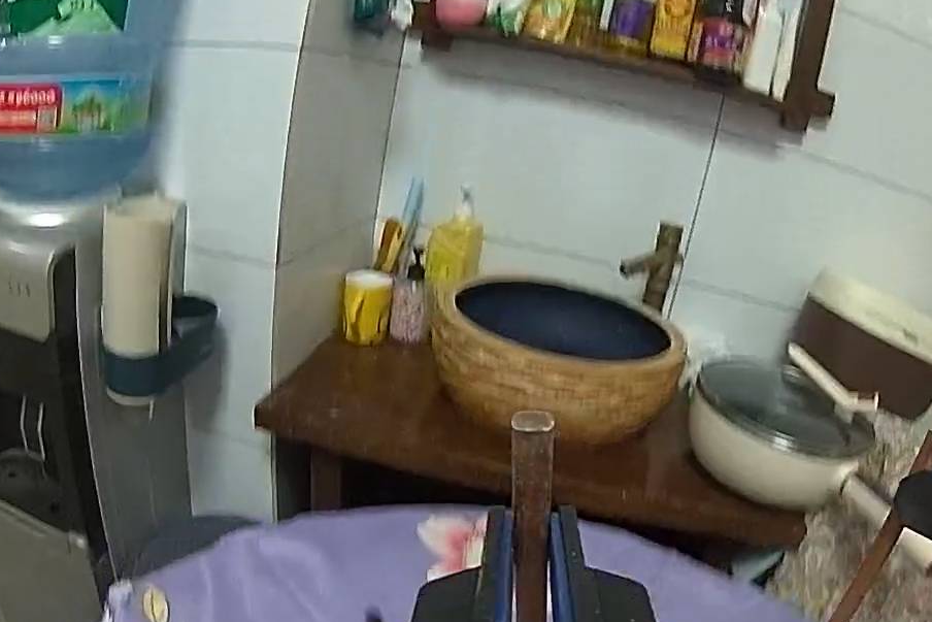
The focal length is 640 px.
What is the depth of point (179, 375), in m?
0.71
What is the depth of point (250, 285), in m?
0.82
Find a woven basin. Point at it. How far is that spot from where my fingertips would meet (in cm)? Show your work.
Where the fingertips would meet: pixel (526, 528), depth ≈ 13.1 cm
Woven basin: pixel (519, 367), depth ≈ 79.4 cm
Ahead = object depth − fingertip depth = 79.4 − 13.1 = 66.3 cm
Right of the fingertips ≈ -1.1 cm
Down from the fingertips ≈ -2.9 cm
Distance = √(ahead² + right² + down²) = √(66.3² + (-1.1)² + (-2.9)²) = 66.4 cm
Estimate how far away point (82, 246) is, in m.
0.57
